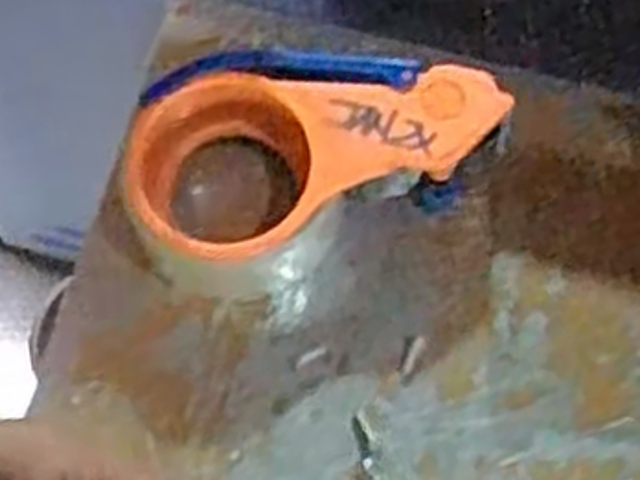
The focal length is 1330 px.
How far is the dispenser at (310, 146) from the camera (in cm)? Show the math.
Endpoints: (126, 134), (502, 129)
True size ≈ 16.0 cm
Apparent size = √((502 - 126)² + (134 - 129)²) = 376 px
Depth = focal length · true size / apparent size = 1330 · 16.0 / 376 = 56.6 cm
